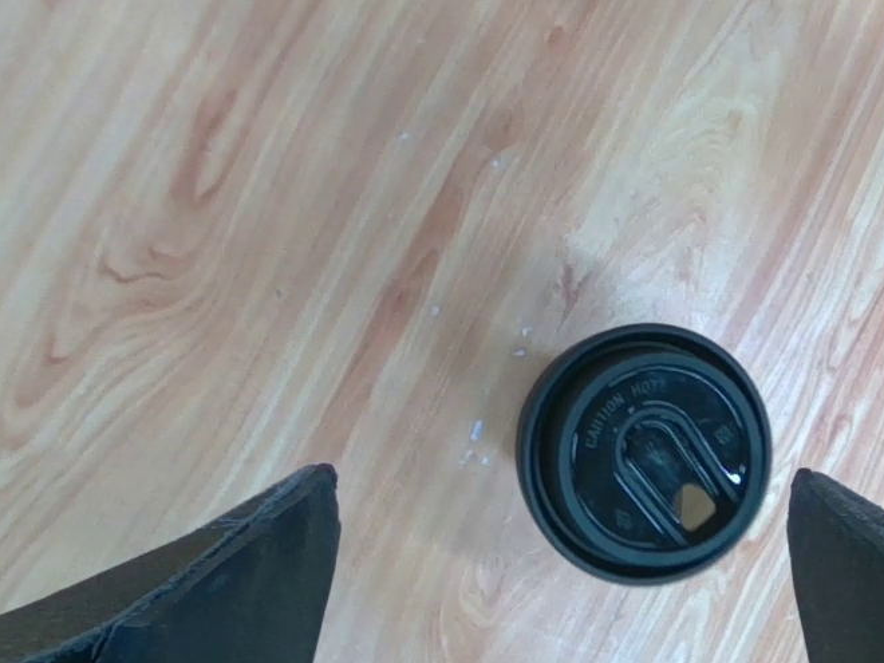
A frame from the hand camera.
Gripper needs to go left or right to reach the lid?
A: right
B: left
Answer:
A
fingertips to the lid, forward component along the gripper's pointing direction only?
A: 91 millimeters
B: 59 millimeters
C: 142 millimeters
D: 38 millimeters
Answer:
A
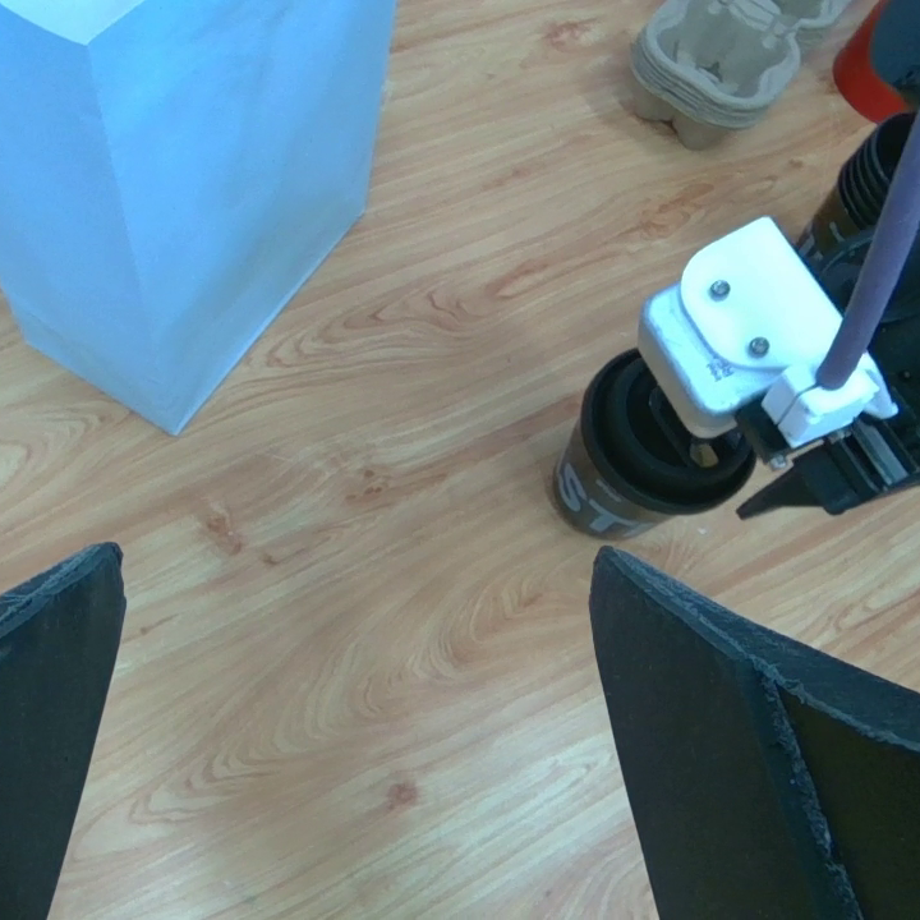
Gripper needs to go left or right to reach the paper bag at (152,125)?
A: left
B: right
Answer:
A
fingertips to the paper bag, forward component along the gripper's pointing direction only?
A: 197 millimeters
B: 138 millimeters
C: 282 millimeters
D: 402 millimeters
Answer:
A
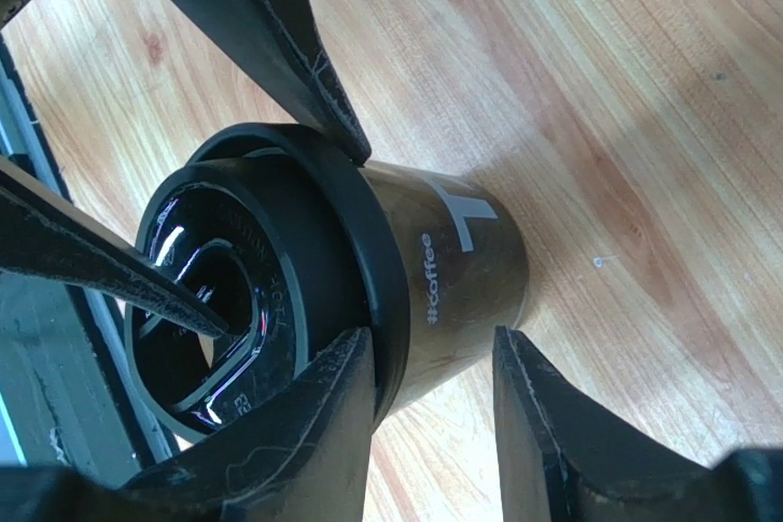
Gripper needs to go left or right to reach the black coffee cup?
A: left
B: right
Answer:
A
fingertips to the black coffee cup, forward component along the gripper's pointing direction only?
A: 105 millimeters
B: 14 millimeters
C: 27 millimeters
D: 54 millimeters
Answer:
B
